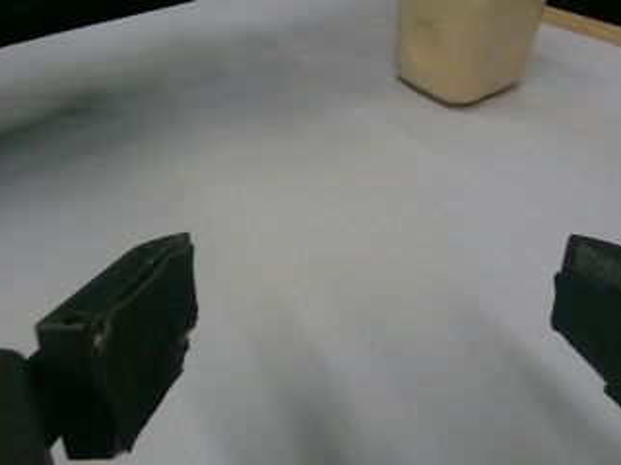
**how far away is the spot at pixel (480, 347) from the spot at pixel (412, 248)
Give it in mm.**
That's roughly 62 mm.

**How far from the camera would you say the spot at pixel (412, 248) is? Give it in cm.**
Estimated at 21.9 cm.

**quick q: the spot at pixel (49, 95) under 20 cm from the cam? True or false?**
False

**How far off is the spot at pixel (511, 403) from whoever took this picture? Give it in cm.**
15.9 cm or so.

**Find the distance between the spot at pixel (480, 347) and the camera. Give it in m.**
The camera is 0.177 m from the spot at pixel (480, 347).

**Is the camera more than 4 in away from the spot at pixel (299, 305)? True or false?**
True

